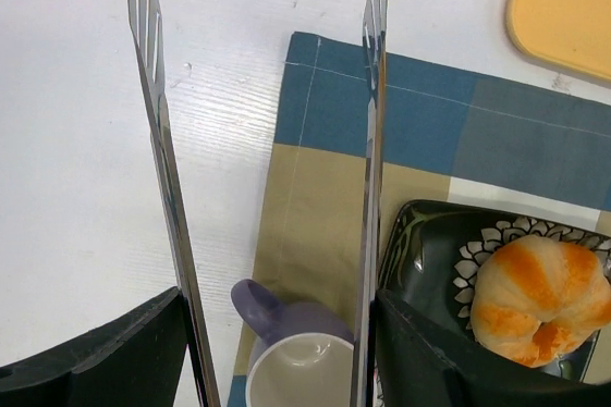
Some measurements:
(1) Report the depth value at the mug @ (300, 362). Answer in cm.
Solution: 35.6
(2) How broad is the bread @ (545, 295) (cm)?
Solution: 10.1
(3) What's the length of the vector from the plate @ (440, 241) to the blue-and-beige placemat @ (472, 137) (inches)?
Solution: 3.4
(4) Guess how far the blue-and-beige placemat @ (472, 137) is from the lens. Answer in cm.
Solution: 33.6
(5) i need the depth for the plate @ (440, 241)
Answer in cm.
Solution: 34.1
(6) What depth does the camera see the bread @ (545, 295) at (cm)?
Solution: 30.2
